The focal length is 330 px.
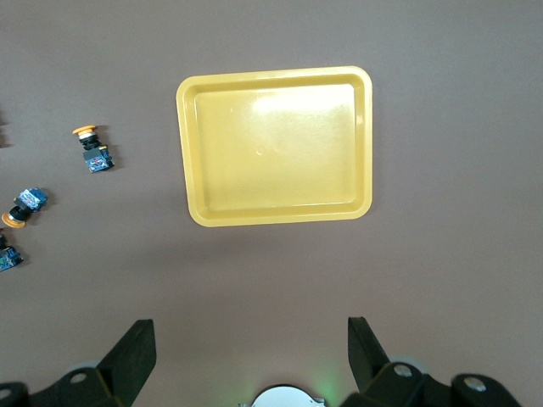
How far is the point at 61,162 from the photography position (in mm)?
611

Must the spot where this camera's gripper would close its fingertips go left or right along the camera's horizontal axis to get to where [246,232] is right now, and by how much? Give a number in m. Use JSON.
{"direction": "left", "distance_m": 0.041}

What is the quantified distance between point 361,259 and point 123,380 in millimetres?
568

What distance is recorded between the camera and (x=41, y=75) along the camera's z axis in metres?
0.577

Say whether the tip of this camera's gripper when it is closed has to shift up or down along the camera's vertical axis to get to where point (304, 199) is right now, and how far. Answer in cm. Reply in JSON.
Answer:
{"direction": "up", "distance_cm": 6.9}

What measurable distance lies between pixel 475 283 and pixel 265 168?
474 millimetres

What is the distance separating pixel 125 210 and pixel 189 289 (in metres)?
0.199

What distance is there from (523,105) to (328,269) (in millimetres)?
452

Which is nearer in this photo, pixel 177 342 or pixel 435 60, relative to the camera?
pixel 435 60

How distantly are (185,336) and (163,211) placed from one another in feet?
0.886

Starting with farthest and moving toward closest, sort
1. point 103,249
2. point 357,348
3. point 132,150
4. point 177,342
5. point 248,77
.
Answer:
point 177,342 → point 103,249 → point 132,150 → point 248,77 → point 357,348

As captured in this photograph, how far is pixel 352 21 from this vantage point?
0.547m

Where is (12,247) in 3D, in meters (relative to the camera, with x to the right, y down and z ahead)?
(-0.516, 0.084, 0.642)

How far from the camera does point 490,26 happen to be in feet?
1.784

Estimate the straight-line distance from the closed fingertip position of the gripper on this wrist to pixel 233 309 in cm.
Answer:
53.2

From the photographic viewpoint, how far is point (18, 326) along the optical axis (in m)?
0.688

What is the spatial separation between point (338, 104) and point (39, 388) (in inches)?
34.41

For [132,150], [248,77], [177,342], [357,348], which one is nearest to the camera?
[357,348]

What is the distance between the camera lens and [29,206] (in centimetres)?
59.8

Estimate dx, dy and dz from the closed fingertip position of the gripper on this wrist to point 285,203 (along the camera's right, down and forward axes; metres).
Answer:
(0.033, -0.063, 0.456)

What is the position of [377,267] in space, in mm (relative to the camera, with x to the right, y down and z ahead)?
(204, 123, 641)

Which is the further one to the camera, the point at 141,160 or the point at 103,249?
the point at 103,249

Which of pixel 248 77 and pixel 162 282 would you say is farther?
pixel 162 282

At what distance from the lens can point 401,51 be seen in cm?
55.5

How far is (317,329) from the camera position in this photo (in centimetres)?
67.3

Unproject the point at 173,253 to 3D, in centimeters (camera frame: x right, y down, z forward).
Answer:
(-19.7, 9.5, 64.5)

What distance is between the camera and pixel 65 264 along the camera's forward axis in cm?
65.5
